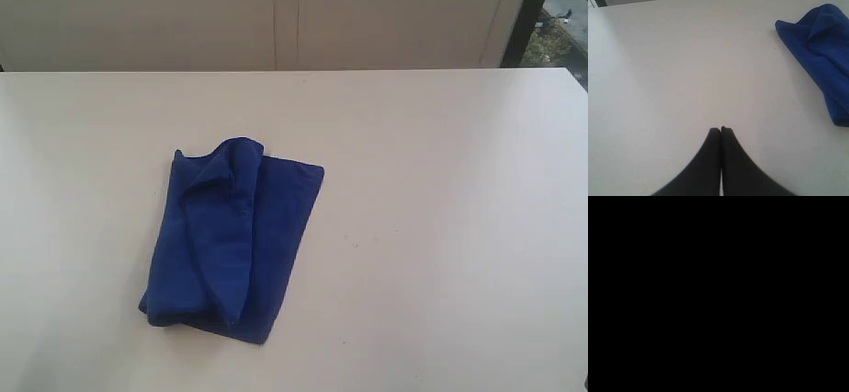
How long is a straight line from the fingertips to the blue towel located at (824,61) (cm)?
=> 28.3
